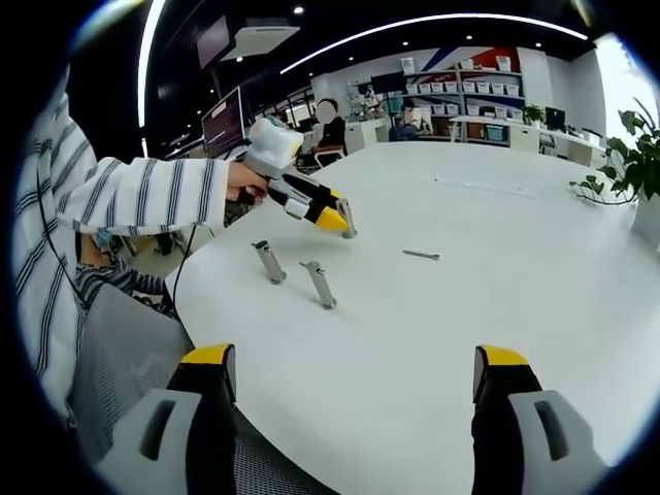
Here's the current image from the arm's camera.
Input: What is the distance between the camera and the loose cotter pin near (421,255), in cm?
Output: about 28.8 cm
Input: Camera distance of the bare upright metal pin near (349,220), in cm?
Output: about 34.7 cm
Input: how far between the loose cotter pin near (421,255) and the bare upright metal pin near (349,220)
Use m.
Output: about 0.127 m
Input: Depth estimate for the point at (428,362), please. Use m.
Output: about 0.168 m
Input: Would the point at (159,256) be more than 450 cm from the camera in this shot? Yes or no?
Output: no
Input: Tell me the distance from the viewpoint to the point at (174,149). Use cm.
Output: about 380.4 cm
